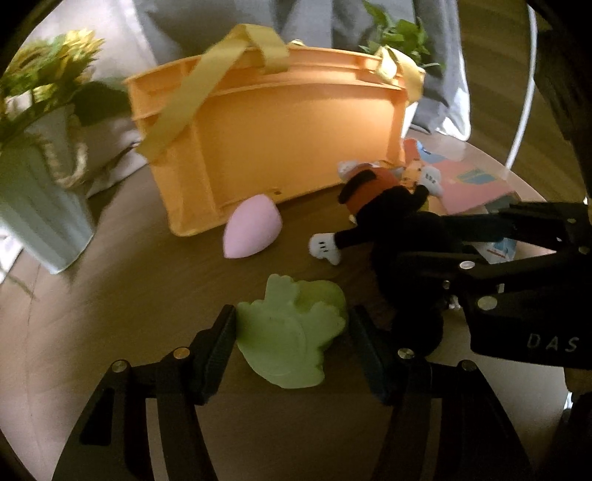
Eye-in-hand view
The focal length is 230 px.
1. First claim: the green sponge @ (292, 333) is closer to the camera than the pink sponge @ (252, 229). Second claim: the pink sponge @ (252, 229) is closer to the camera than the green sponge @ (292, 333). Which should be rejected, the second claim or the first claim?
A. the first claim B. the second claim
B
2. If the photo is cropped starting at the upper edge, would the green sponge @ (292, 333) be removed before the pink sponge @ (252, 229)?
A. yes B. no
B
